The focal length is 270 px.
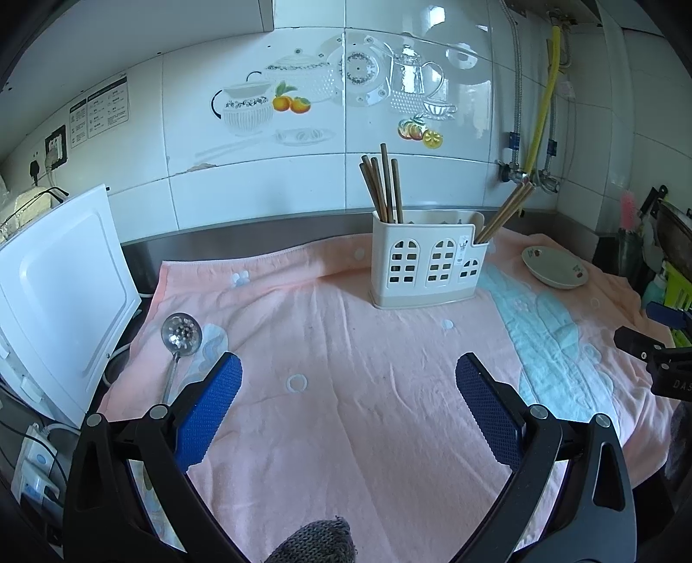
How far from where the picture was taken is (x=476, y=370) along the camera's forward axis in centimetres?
9.1

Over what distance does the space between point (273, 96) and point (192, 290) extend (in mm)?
375

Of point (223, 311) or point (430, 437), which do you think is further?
point (223, 311)

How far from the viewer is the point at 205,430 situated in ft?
0.239

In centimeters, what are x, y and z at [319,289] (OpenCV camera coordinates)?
(-5.1, 1.6, 46.3)

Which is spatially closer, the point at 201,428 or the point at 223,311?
the point at 201,428

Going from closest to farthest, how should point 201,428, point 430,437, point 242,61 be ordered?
point 201,428
point 430,437
point 242,61

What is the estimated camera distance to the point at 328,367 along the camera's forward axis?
0.318 metres

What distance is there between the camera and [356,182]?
0.473 metres

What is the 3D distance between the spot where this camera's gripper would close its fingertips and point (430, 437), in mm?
185

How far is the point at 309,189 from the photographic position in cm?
45.9

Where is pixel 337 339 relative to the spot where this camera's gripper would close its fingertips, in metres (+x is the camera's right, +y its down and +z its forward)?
(-0.016, 0.047, 0.230)

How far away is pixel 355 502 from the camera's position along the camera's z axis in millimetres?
176

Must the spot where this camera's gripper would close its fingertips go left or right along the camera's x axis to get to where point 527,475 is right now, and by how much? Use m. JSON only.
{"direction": "right", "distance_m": 0.044}

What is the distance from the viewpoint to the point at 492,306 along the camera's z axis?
1.380 feet

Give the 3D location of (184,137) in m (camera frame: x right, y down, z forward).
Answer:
(-0.284, -0.247, 0.349)

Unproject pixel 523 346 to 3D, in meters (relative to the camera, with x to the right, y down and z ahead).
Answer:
(0.267, 0.101, 0.334)

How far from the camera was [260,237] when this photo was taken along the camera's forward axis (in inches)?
18.03

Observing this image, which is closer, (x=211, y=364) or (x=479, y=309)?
(x=211, y=364)

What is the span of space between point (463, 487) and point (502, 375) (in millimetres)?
166

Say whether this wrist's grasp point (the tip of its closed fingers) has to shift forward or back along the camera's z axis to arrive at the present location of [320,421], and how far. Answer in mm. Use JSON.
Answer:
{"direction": "forward", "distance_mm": 123}

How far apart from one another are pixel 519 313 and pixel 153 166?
0.711 meters

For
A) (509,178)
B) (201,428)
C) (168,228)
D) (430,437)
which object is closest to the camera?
(201,428)

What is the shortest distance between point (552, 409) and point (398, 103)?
0.542 meters

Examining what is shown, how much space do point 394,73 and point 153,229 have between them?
54.2 centimetres

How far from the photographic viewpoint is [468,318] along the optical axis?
1.295 ft

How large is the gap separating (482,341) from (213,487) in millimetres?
388
